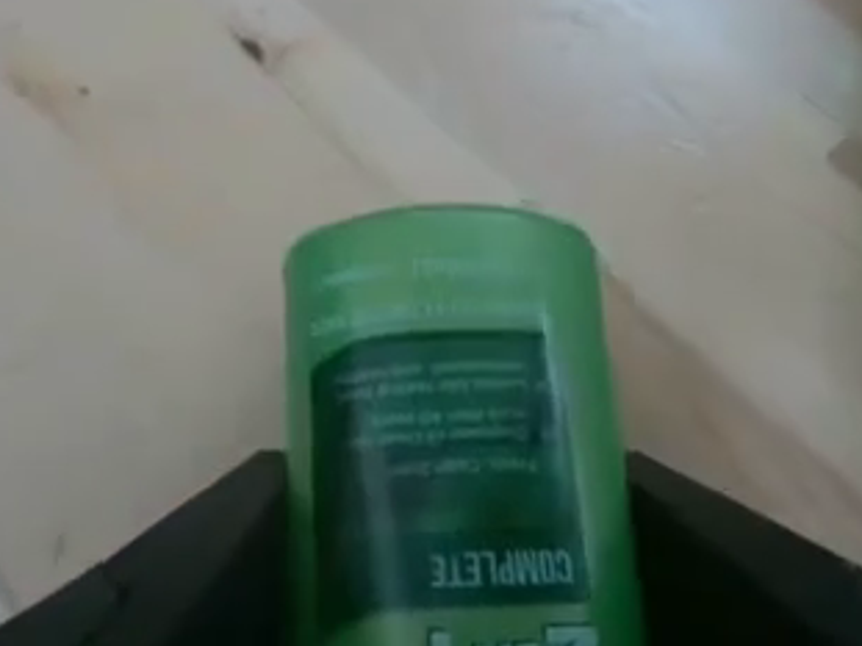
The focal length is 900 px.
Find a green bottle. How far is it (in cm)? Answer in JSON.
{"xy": [458, 517], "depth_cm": 8.5}
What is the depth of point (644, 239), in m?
0.129
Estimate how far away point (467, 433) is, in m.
0.088
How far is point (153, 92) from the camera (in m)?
0.134
